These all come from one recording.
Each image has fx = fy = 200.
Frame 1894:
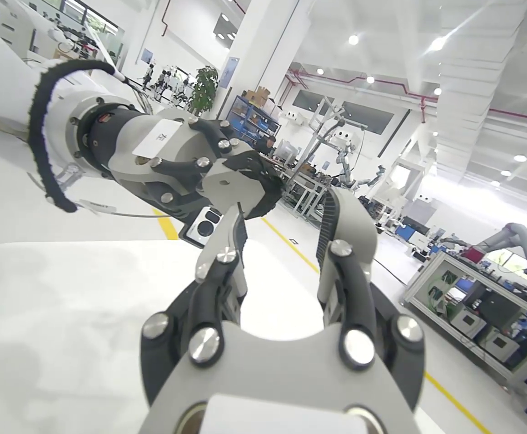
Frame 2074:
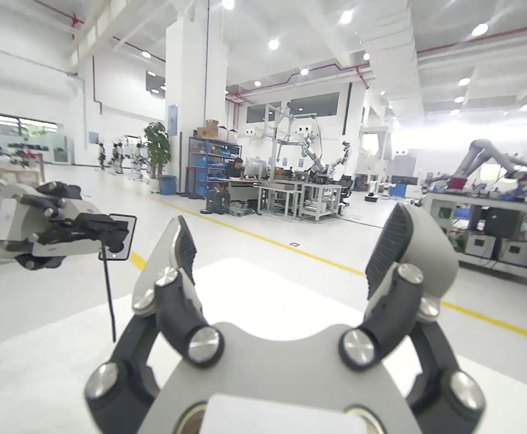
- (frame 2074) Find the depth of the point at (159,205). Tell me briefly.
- Roughly 452 cm from the viewpoint.
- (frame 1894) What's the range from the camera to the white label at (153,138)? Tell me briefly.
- Roughly 16 cm from the viewpoint.
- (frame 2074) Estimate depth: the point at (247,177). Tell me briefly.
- Looks like 478 cm.
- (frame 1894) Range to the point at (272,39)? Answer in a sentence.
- The camera is 448 cm from the point at (272,39).
